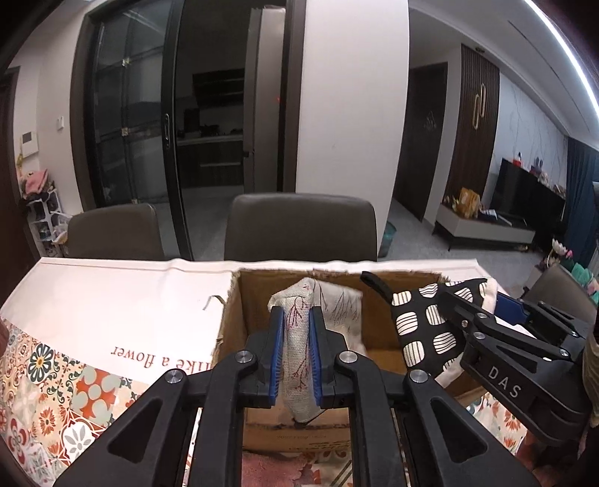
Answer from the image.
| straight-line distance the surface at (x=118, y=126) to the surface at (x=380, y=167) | 168.2 centimetres |
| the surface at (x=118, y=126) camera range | 97.3 centimetres |
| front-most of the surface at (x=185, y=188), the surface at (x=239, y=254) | The surface at (x=239, y=254) |
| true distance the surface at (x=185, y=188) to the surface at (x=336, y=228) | 312.9 centimetres |
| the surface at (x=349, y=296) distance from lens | 15.3 centimetres |
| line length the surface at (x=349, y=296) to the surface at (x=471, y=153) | 272.2 centimetres |
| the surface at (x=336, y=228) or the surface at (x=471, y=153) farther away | The surface at (x=471, y=153) |
